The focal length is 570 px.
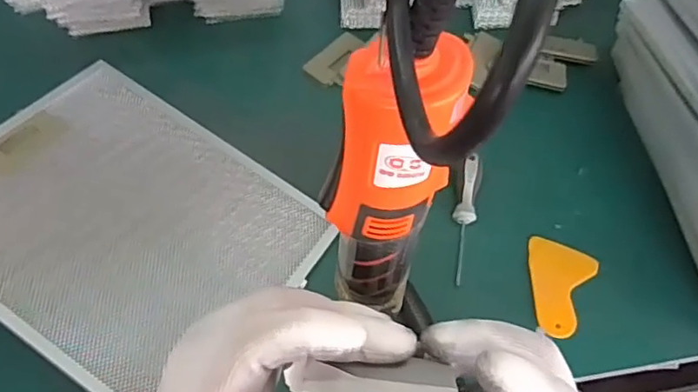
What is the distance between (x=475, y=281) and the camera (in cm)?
58.5

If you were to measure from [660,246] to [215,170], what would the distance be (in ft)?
1.531

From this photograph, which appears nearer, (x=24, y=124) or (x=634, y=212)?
(x=24, y=124)

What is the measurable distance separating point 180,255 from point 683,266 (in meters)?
0.500

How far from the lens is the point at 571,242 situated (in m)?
0.619

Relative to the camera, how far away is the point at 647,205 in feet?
2.070

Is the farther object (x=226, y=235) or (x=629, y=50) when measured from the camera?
(x=629, y=50)

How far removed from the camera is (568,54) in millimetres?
729

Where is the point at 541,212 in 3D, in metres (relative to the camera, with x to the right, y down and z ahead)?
(0.208, 0.019, 0.634)

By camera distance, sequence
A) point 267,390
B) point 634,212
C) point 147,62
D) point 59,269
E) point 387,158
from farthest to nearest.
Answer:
point 147,62
point 634,212
point 59,269
point 267,390
point 387,158

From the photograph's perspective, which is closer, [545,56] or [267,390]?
[267,390]

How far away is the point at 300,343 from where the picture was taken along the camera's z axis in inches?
7.94

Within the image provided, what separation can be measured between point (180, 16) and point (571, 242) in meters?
0.549

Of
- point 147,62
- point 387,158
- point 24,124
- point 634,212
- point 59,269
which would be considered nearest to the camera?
point 387,158

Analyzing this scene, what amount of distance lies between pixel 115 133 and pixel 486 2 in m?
0.491

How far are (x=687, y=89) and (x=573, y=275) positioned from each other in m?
0.200

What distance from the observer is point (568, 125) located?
2.274 feet

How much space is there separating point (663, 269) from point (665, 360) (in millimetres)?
89

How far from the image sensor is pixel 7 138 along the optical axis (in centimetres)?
54.8

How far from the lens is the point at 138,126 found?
59.3 cm

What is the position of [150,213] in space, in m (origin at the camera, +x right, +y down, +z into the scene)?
(-0.199, 0.018, 0.559)

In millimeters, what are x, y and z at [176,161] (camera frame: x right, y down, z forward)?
(-181, -36, 590)

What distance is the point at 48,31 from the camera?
715 mm
